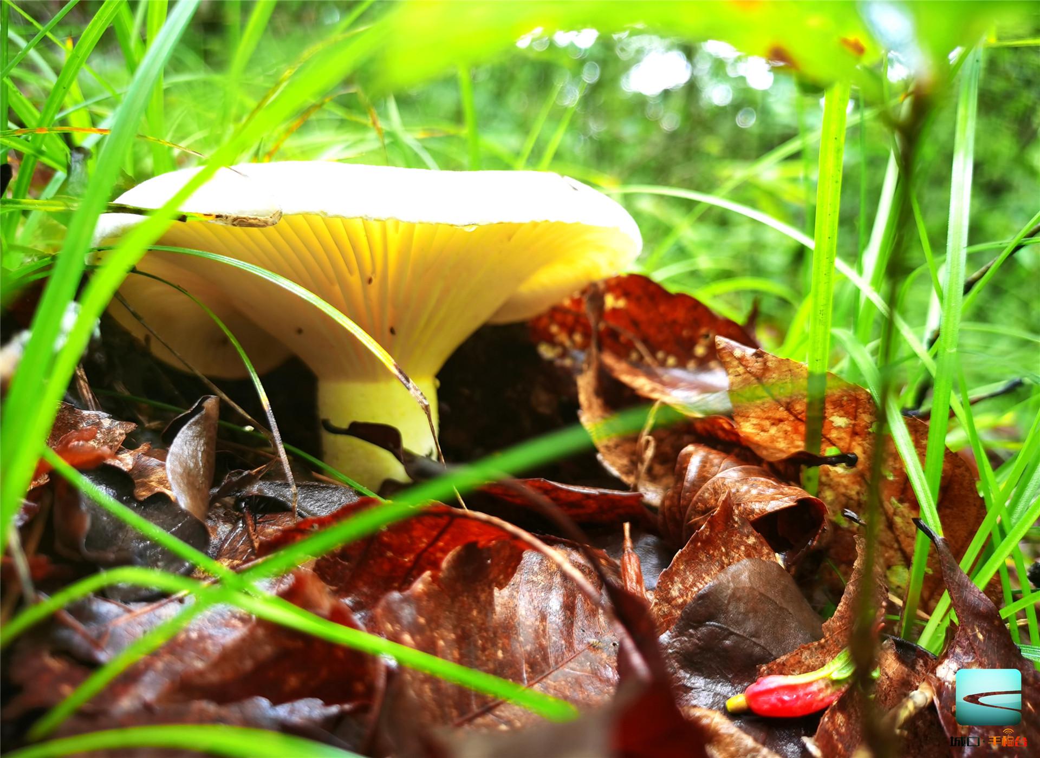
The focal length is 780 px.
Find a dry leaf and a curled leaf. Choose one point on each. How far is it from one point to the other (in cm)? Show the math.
Dry leaf: pixel (852, 433), depth ≈ 13.2 cm
Curled leaf: pixel (746, 496), depth ≈ 12.5 cm
Gap across the image ≈ 2.2 cm
Depth gap = 13.2 − 12.5 = 0.7 cm
Distance = √(gap across the image² + depth gap²) = √(2.2² + 0.7²) = 2.3 cm
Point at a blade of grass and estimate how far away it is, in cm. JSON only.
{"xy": [948, 313], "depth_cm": 11.4}
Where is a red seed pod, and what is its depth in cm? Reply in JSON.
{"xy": [797, 691], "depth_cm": 9.8}
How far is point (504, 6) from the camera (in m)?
0.05
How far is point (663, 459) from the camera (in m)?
0.15
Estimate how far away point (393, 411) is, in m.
0.16
